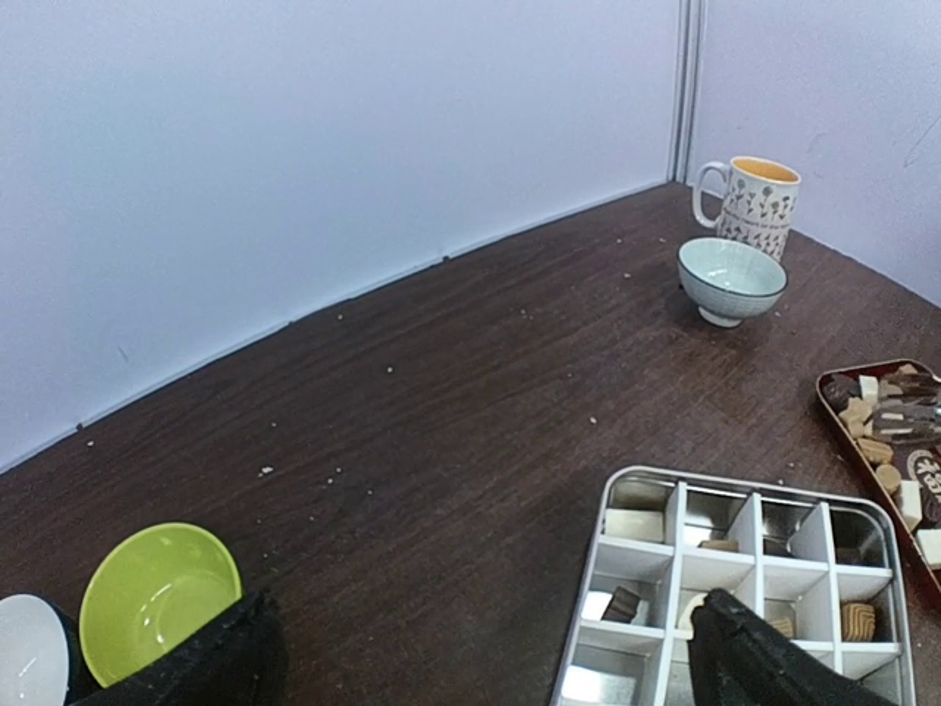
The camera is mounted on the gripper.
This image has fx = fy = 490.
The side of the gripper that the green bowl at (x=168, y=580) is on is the left.
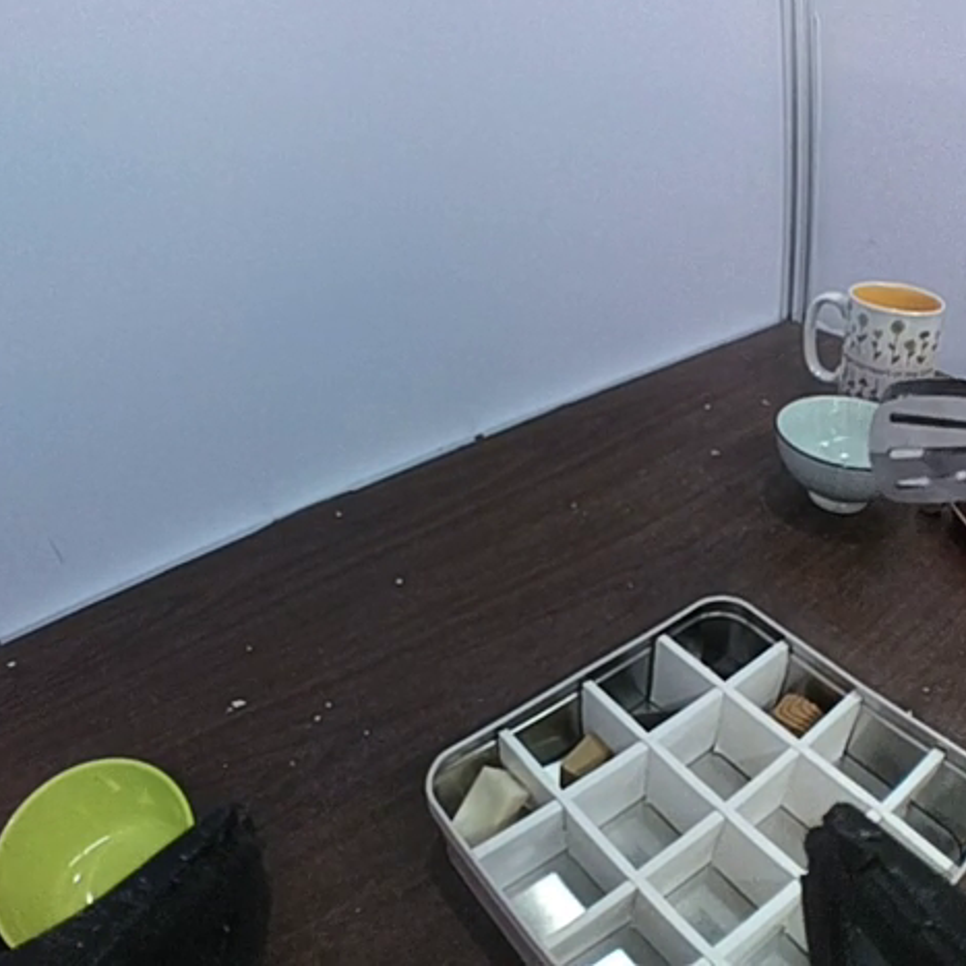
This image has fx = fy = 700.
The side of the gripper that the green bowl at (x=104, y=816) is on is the left.
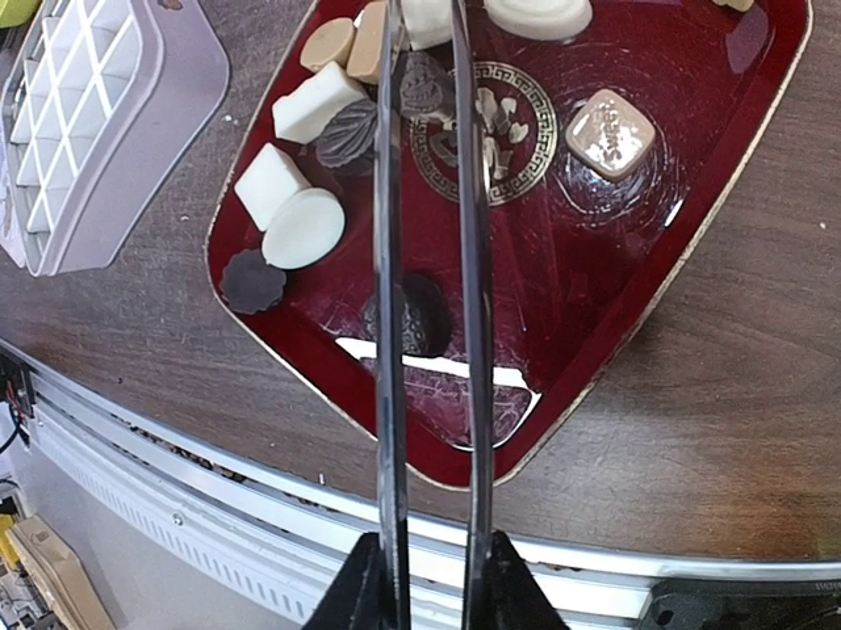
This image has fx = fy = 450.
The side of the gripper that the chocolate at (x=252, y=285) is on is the left.
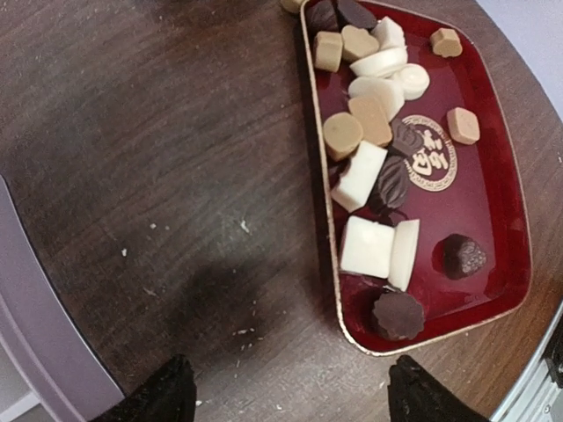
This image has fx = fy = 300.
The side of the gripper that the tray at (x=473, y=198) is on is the right.
